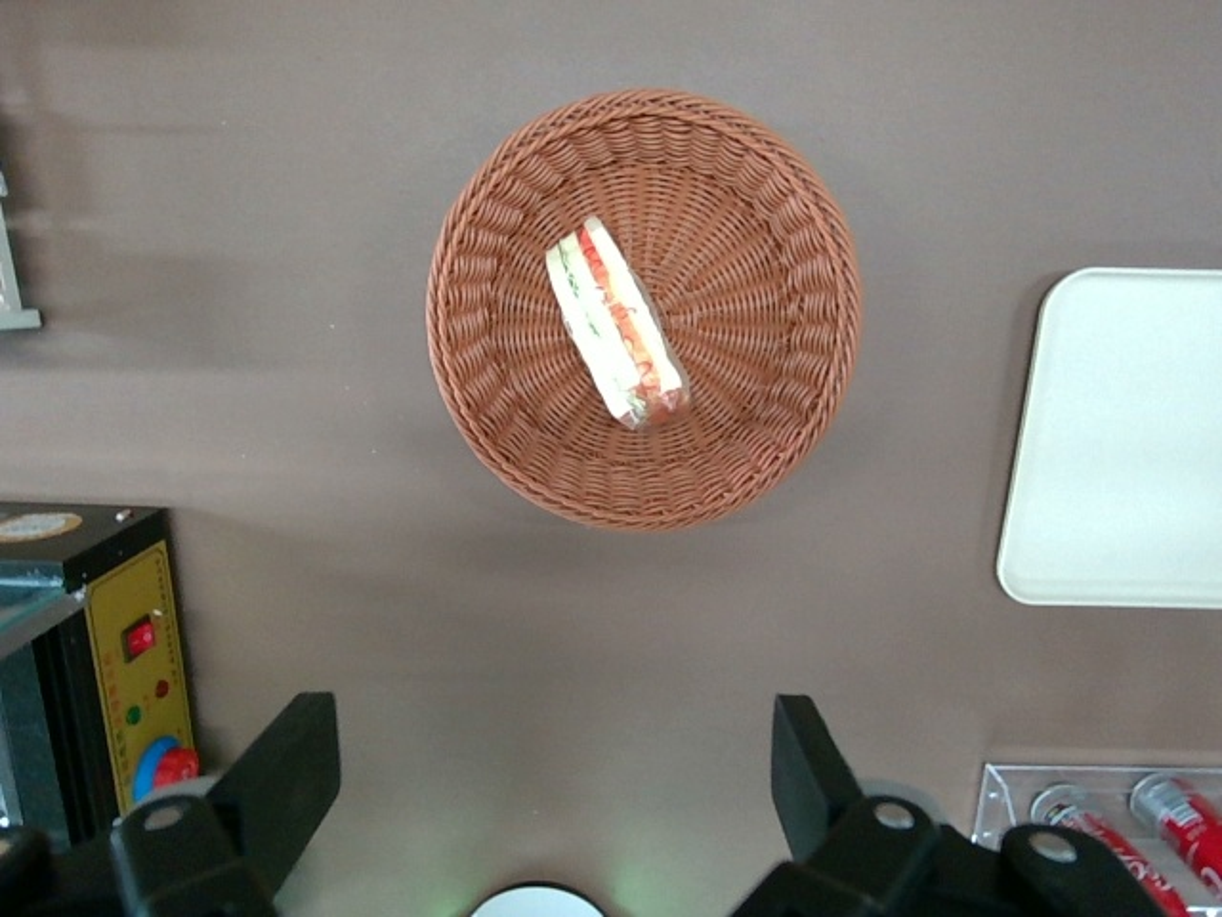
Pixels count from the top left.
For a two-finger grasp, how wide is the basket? Width-wise, the basket comes in at 0.292 meters.
